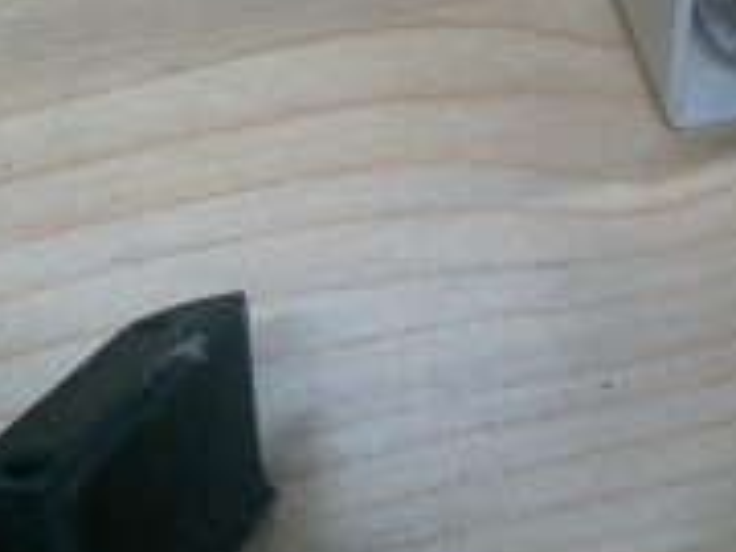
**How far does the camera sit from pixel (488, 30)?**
13.3 cm.

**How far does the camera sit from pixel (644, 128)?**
12.0 cm.

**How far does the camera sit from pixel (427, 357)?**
10.8 cm.

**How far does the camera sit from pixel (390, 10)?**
13.8 cm.

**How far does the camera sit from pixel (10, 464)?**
6.6 cm.

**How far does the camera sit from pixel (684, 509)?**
9.4 cm.

